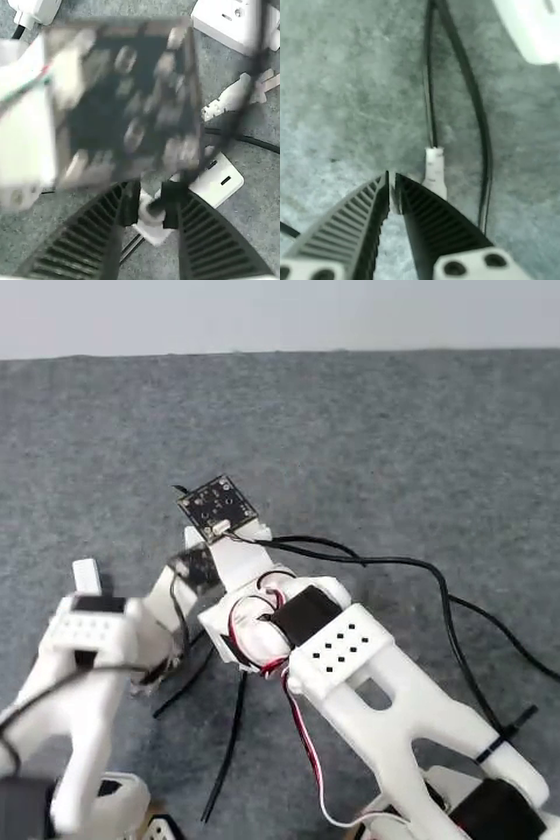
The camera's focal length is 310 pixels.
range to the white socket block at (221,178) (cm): 18
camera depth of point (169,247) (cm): 20
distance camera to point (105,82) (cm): 8
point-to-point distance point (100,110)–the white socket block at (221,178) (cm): 12
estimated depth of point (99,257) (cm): 9
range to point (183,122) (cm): 8
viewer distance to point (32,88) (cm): 8
